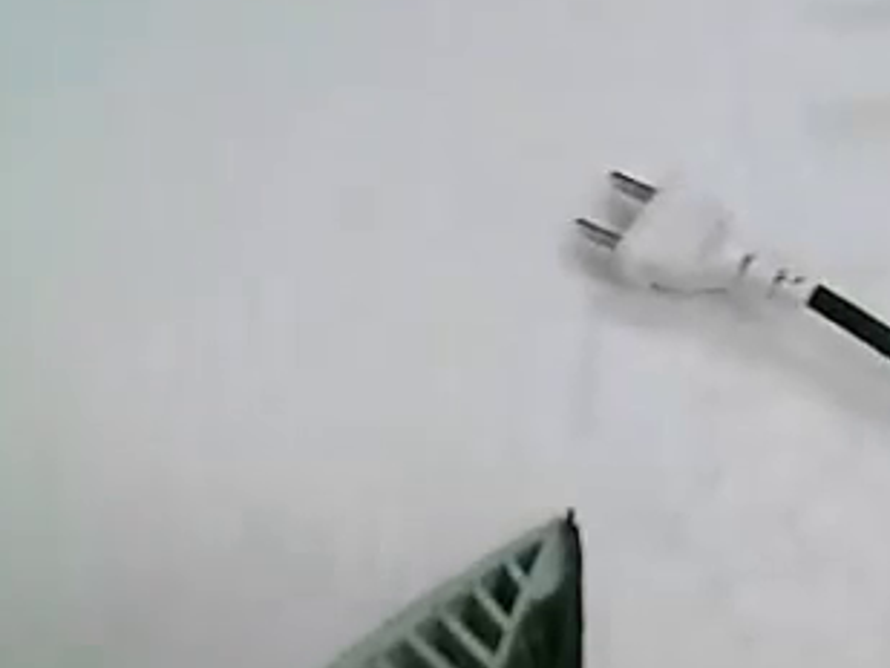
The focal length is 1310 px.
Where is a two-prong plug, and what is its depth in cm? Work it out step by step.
Pixel: (666, 243)
Edges: (583, 219), (785, 265)
Size in pixels = √((785 − 583)² + (265 − 219)²) = 207 px
Actual size ≈ 3.8 cm
Distance from the camera = focal length × actual size ÷ size in pixels = 1310 × 3.8 ÷ 207 = 24.0 cm
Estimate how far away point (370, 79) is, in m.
0.25
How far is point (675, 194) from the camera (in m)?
0.24
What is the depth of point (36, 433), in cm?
23.5
